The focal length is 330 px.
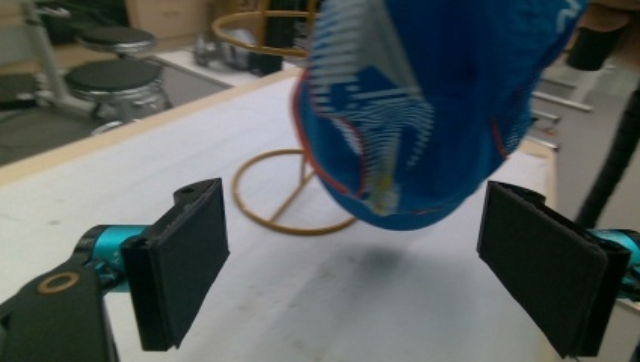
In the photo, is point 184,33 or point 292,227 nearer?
point 292,227

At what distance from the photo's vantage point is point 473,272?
1.048 ft

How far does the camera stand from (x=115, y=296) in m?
0.257

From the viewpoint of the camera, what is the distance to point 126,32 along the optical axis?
1541 millimetres

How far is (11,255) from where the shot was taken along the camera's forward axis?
0.275 meters

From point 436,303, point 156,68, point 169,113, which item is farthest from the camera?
point 156,68

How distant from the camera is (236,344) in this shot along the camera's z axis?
237mm

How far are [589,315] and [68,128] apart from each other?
205.1 cm

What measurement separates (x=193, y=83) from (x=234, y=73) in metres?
0.310

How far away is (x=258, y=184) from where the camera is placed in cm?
39.1

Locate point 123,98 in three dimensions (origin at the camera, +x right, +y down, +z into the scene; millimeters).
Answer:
(-672, -281, 1110)

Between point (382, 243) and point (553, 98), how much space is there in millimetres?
3140

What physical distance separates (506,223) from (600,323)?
3.0 cm

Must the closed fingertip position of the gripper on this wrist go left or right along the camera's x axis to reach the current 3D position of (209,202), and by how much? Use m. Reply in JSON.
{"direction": "left", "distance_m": 0.039}

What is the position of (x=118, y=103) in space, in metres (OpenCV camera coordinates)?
(-0.692, -0.268, 1.117)

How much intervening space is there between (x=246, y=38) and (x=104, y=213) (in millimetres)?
2276

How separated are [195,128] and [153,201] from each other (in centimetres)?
16.4

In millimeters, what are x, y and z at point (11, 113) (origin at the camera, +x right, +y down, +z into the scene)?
(-1589, -347, 1675)

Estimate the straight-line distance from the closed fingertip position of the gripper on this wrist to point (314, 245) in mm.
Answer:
219

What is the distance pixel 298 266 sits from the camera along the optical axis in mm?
300

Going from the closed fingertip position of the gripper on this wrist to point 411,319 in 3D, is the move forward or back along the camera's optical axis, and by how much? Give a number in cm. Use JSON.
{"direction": "forward", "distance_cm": 15.7}

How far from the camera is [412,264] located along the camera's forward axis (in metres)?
0.319

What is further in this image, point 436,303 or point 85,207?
point 85,207

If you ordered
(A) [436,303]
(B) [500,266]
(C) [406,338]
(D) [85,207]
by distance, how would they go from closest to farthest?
(B) [500,266], (C) [406,338], (A) [436,303], (D) [85,207]

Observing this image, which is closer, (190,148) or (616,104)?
(190,148)

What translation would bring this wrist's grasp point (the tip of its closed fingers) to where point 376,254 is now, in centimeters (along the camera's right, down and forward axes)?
(4.6, 6.5, 21.1)

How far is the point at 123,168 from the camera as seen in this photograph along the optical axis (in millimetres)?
388
